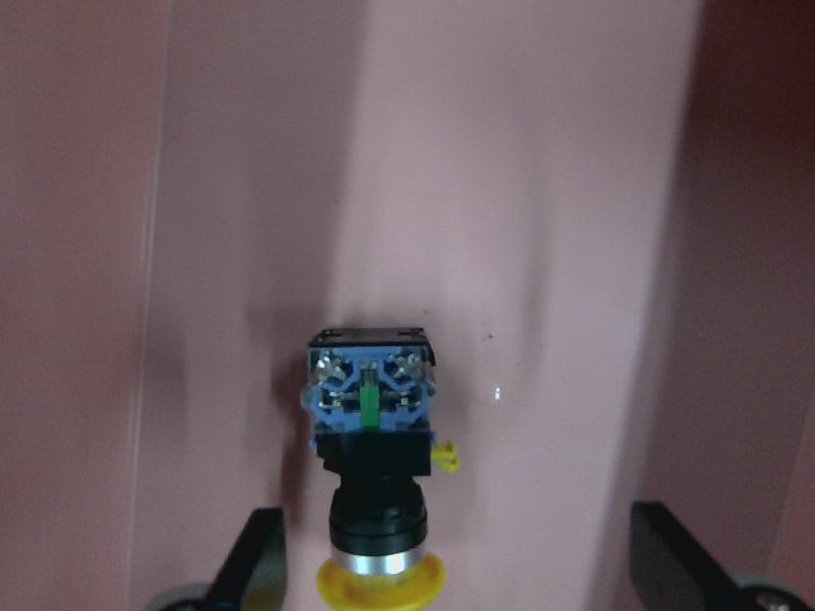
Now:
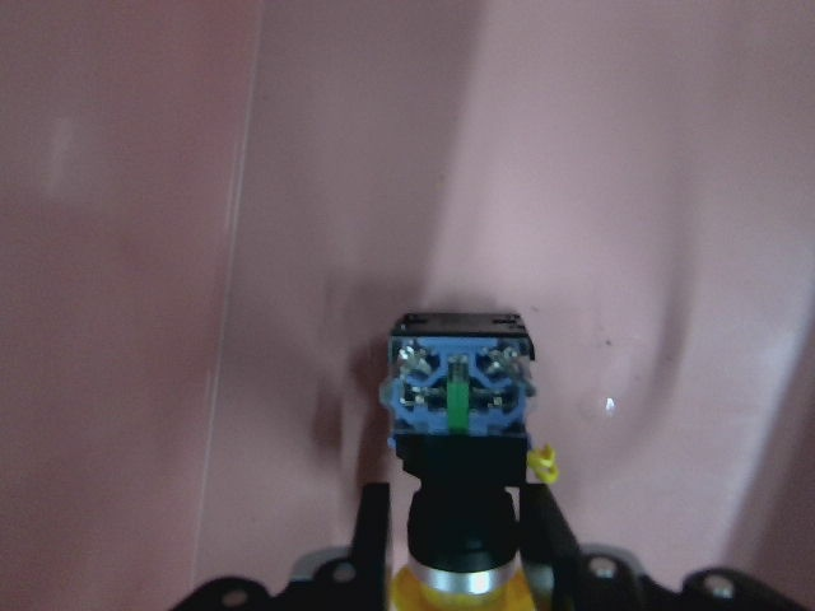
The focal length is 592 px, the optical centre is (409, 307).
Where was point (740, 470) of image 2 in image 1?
[610, 437]
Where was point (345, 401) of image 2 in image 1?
[264, 412]
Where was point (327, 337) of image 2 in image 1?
[244, 355]
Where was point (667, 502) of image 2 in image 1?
[554, 472]
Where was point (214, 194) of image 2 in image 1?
[128, 231]
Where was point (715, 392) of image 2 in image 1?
[582, 372]
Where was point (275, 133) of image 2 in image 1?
[182, 174]
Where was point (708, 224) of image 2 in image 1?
[561, 231]
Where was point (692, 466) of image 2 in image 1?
[571, 438]
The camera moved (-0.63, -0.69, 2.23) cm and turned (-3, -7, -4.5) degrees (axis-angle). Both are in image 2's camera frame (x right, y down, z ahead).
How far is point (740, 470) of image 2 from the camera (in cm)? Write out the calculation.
Same point in image 1: (610, 437)
Lens distortion: small
Without the rotation = (610, 437) rotated by (3, 7, 4.5) degrees = (681, 429)
Disparity in x = 681 - 740 = -59 px
Pixels from centre = 681 - 409 = 272 px
Depth = (focal length * move right - pixels from centre * move ahead) / disparity = (592 * (-0.63) - 272 * 2.23) / (-59) = (-372.96 - 606.56) / (-59) = -979.52 / (-59) = 16.6 cm
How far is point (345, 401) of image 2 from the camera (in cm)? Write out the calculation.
Same point in image 1: (264, 412)
Lens distortion: small
Without the rotation = (264, 412) rotated by (3, 7, 4.5) degrees = (333, 370)
Disparity in y = 370 - 401 = -31 px
Pixels from centre = 370 - 307 = 63 px
Depth = (focal length * move down - pixels from centre * move ahead) / disparity = (592 * (-0.69) - 63 * 2.23) / (-31) = (-408.48 - 140.49) / (-31) = -548.97 / (-31) = 17.7 cm
